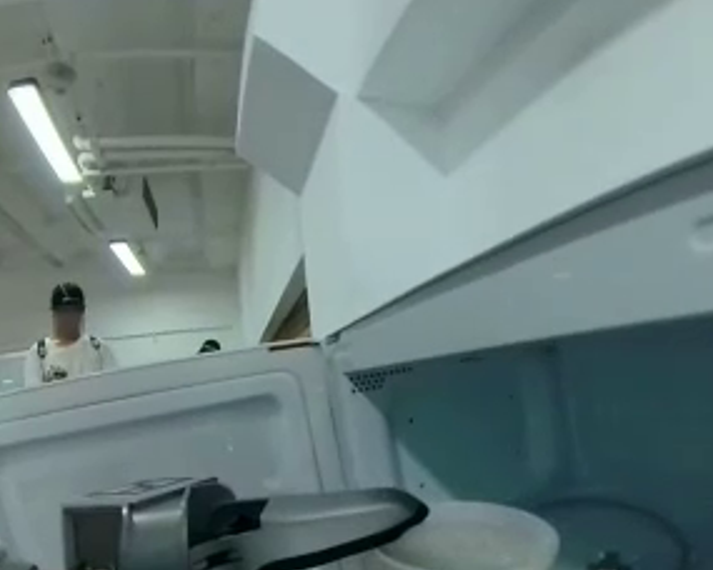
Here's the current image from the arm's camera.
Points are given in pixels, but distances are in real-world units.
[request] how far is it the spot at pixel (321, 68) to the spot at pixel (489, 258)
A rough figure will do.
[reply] 66 centimetres
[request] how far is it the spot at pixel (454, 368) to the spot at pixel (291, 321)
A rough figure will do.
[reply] 188 centimetres
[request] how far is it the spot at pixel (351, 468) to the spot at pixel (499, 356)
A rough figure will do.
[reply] 18 centimetres
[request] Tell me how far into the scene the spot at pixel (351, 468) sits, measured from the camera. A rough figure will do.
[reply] 28 centimetres
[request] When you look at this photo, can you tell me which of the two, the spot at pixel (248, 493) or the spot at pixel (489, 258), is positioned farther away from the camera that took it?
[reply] the spot at pixel (248, 493)
